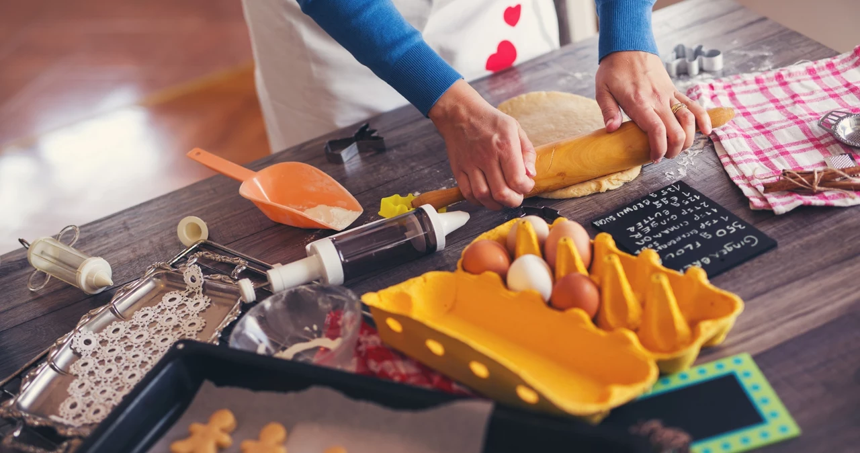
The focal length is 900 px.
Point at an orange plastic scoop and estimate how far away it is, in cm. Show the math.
Location: (291, 193)
Endpoints: (187, 154), (359, 215)
Apparent size = √((359 - 187)² + (215 - 154)²) = 182 px
Physical size ≈ 19.9 cm
Distance = focal length · physical size / apparent size = 900 · 19.9 / 182 = 98.4 cm
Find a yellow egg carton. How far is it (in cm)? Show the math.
Location: (555, 338)
Endpoints: (379, 327), (733, 322)
Apparent size = √((733 - 379)² + (327 - 322)²) = 354 px
Physical size ≈ 28.7 cm
Distance = focal length · physical size / apparent size = 900 · 28.7 / 354 = 73.0 cm
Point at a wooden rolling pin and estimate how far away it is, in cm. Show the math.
Location: (582, 158)
Endpoints: (412, 205), (732, 114)
Apparent size = √((732 - 412)² + (205 - 114)²) = 333 px
Physical size ≈ 33.8 cm
Distance = focal length · physical size / apparent size = 900 · 33.8 / 333 = 91.4 cm
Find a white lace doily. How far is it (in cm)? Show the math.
Location: (129, 351)
Endpoints: (55, 418), (201, 285)
Apparent size = √((201 - 55)² + (418 - 285)²) = 197 px
Physical size ≈ 18.3 cm
Distance = focal length · physical size / apparent size = 900 · 18.3 / 197 = 83.6 cm
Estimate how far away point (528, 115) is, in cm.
105.3
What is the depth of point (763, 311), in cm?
76.0
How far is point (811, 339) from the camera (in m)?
0.729
